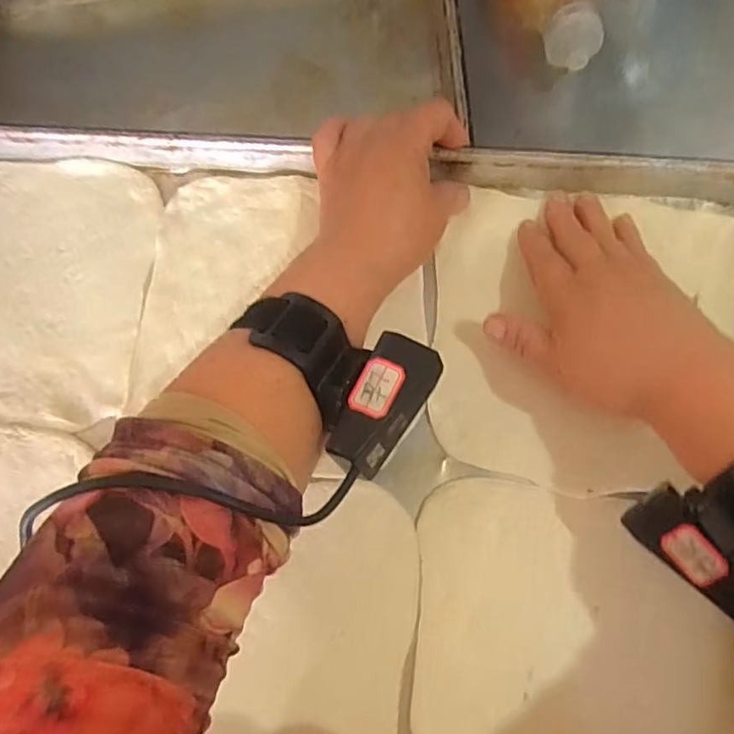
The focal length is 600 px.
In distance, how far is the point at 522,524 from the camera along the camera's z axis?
35.2 centimetres

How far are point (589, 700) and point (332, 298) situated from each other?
269 millimetres

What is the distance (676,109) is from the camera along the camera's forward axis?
494 millimetres

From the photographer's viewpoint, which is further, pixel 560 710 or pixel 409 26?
pixel 409 26

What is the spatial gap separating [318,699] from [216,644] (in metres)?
0.131

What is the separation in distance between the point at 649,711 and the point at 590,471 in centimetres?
13.9

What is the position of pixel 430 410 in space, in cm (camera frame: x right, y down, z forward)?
(3.9, 2.9, 37.0)

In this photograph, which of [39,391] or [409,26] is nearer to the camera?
[39,391]

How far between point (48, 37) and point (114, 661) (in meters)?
0.498

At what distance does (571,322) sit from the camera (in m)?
0.319

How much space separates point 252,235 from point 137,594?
255mm

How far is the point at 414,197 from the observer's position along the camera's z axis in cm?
33.7

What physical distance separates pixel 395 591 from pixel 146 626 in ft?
0.564

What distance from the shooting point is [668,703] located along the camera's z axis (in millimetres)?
322

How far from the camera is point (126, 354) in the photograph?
1.308ft

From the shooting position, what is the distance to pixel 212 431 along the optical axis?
0.816 feet

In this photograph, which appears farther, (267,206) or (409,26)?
(409,26)

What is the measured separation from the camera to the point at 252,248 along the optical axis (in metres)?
0.407

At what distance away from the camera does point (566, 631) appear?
0.337 metres

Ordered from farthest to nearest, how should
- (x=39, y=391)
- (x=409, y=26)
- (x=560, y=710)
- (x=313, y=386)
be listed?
(x=409, y=26)
(x=39, y=391)
(x=560, y=710)
(x=313, y=386)

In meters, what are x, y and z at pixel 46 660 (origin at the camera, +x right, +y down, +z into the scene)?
(-0.106, 0.098, 0.190)

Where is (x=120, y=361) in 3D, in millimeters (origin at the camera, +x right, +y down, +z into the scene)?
(-162, -1, 399)

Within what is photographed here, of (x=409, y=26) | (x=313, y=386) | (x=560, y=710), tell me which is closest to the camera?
(x=313, y=386)
